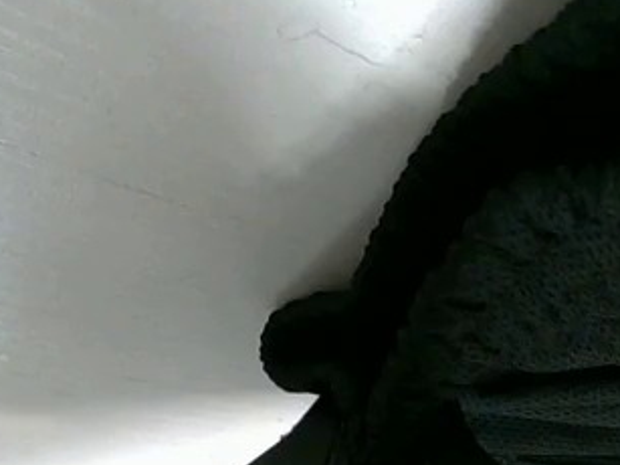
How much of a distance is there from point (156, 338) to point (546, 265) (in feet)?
0.208

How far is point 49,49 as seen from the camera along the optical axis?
0.292ft

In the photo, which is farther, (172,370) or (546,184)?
(172,370)

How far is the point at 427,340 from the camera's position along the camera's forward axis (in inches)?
4.89

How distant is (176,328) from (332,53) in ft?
0.186

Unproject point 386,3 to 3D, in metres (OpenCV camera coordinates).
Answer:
(0.009, -0.025, 0.089)

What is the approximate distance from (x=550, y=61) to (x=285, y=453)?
61 millimetres

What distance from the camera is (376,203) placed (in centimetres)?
11.4

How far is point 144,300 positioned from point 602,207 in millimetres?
69

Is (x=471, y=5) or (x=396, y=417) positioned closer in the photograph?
(x=471, y=5)

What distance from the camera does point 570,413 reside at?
14.2cm

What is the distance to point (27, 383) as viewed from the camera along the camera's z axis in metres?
0.136

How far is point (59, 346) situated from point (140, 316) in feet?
0.048

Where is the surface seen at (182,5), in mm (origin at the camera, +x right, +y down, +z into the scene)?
(-13, -23, 87)

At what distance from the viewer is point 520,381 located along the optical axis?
0.449 feet

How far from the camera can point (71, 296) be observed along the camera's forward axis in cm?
12.1

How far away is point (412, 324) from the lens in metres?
0.123

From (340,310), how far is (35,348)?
0.157 ft

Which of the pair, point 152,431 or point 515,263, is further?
point 152,431

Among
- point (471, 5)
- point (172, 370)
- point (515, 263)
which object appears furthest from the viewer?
point (172, 370)

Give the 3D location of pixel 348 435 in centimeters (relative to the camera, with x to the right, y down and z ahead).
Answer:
(0.6, 3.2, 12.3)

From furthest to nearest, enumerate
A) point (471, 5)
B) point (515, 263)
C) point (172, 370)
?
point (172, 370)
point (515, 263)
point (471, 5)

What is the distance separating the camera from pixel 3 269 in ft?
0.376
